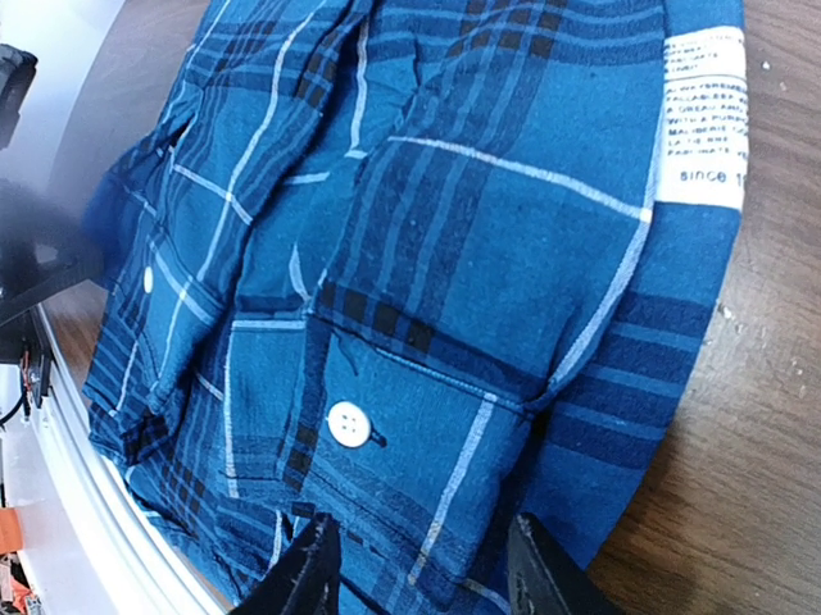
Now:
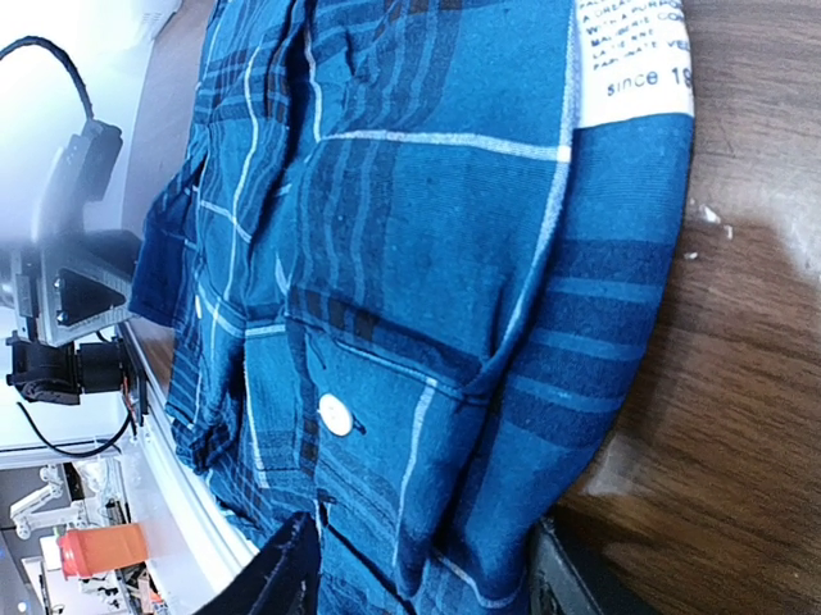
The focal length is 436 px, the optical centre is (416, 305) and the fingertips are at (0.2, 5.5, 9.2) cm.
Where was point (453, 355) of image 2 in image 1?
[513, 373]
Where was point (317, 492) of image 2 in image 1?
[293, 506]
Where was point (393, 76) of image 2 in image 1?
[469, 98]
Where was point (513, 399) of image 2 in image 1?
[562, 424]
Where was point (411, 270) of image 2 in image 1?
[483, 288]
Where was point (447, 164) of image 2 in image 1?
[542, 197]
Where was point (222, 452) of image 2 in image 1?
[156, 448]
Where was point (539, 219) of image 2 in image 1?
[615, 265]
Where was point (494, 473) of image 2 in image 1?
[540, 489]
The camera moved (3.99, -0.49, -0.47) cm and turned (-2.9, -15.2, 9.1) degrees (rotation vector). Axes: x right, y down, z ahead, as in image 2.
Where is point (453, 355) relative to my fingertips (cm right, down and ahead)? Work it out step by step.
In image 1: (513, 373)
Lens distortion: small
Corrected for the turn = (513, 373) rotated by (2.9, 15.2, -9.1) degrees = (653, 329)
Disparity in x = 653 − 453 = 200 px
Pixels from centre = 653 − 416 = 237 px
Depth = (focal length × move right − pixels from centre × move ahead) / disparity = (436 × 3.99 − 237 × (-0.47)) / 200 = (1739.64 − (-111.39)) / 200 = 1851.03 / 200 = 9.3 cm
Right of the camera = (x − centre x) × depth / focal length = (453 − 416) × 9.3 / 436 = 0.8 cm
Down from the camera = (y − centre y) × depth / focal length = (355 − 305) × 9.3 / 436 = 1.1 cm
From the fingertips = (right, down, depth) − fingertips = (0.8, 1.1, 9.3) − (0.2, 5.5, 9.2) = (0.6, -4.4, 0.1) cm
Between the fingers? no
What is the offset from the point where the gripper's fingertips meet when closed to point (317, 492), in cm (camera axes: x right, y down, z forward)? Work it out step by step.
In image 1: (293, 506)
Lens distortion: significant, but it mostly cancels in the depth
Corrected for the turn = (293, 506) rotated by (2.9, 15.2, -9.1) degrees = (442, 482)
Disparity in x = 442 − 317 = 125 px
Pixels from centre = 442 − 416 = 26 px
Depth = (focal length × move right − pixels from centre × move ahead) / disparity = (436 × 3.99 − 26 × (-0.47)) / 125 = (1739.64 − (-12.22)) / 125 = 1751.86 / 125 = 14.0 cm
Right of the camera ≈ -3.5 cm
Down from the camera ≈ 6.6 cm
From the fingertips = (right, down, depth) − fingertips = (-3.5, 6.6, 14.0) − (0.2, 5.5, 9.2) = (-3.7, 1.1, 4.8) cm
Between the fingers? no
